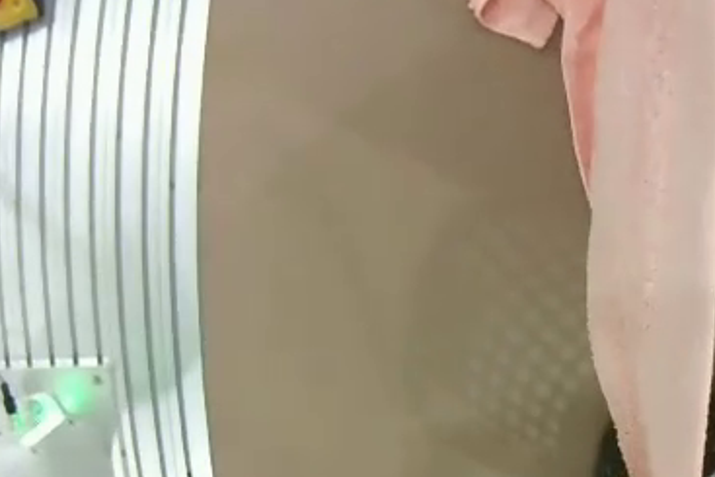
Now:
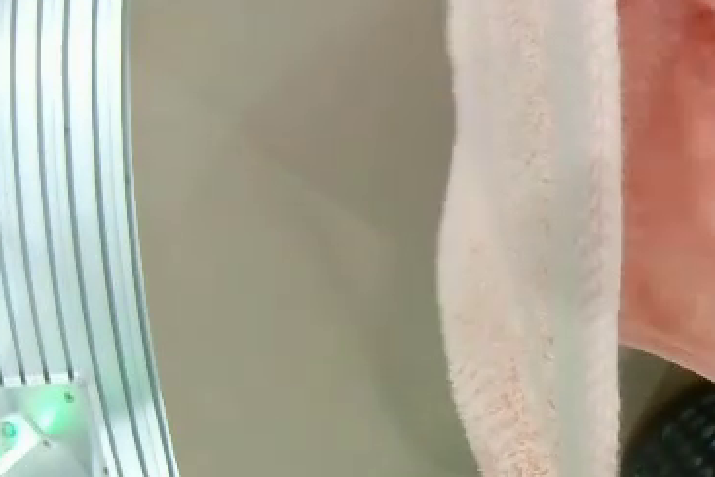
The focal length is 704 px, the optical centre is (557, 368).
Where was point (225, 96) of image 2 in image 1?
[288, 119]
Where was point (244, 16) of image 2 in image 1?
[310, 53]
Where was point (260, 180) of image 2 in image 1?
[313, 192]
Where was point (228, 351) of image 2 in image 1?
[272, 337]
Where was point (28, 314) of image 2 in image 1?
[64, 301]
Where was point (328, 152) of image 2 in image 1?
[372, 174]
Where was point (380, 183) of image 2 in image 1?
[414, 203]
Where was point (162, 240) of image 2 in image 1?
[222, 237]
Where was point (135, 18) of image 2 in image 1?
[213, 44]
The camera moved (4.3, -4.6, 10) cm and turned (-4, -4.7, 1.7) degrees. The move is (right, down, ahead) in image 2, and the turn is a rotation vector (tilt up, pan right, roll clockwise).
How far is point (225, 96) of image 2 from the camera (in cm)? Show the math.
Same point in image 1: (288, 119)
Lens distortion: too large to triangulate
Estimated depth ≈ 40.4 cm
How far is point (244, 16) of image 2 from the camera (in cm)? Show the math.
Same point in image 1: (310, 53)
Lens distortion: too large to triangulate
Estimated depth ≈ 38.8 cm
